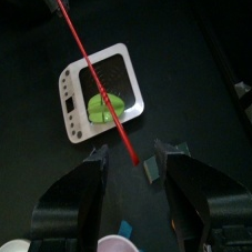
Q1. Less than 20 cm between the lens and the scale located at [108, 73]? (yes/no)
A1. No

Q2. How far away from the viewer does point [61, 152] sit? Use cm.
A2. 39.4

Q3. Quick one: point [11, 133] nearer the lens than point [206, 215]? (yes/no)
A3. No

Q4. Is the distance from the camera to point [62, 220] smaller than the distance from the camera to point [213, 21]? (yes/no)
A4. Yes

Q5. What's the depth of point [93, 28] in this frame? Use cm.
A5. 47.8

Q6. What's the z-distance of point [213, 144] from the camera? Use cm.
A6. 38.1

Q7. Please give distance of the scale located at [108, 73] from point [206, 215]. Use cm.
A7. 35.9

